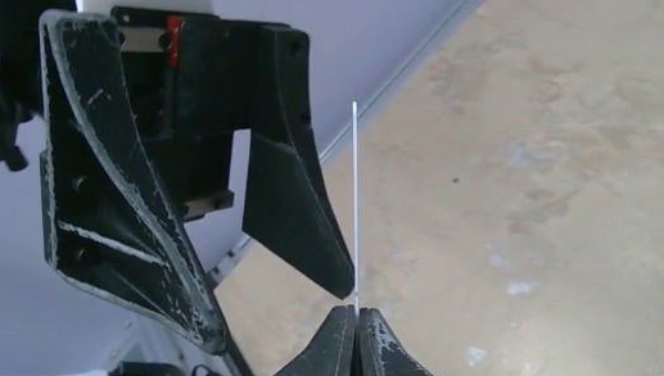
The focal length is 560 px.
Estimate how far the spot at (660, 67) lies from the spot at (157, 127) in the physical scene.
1: 0.271 m 2: 0.485 m 3: 0.151 m 4: 0.085 m
2
Which object has the greater depth, the spot at (157, 127) or the spot at (588, 157)?
1: the spot at (588, 157) 2: the spot at (157, 127)
1
Which is farther out, the spot at (608, 239) or the spot at (202, 185)?
1: the spot at (608, 239) 2: the spot at (202, 185)
1
What is the distance between the camera and the spot at (660, 67)?
1: 1.048 m 2: 0.516 m
2
Camera-to-spot at (493, 336) range?
1: 0.220 m 2: 0.105 m 3: 0.461 m
3
Let me know the depth of the spot at (524, 42).
1: 0.991 m 2: 0.644 m
2
Please give distance of the spot at (524, 42) from the spot at (493, 336).
1: 0.079 m 2: 0.168 m 3: 0.761 m 4: 0.358 m
4
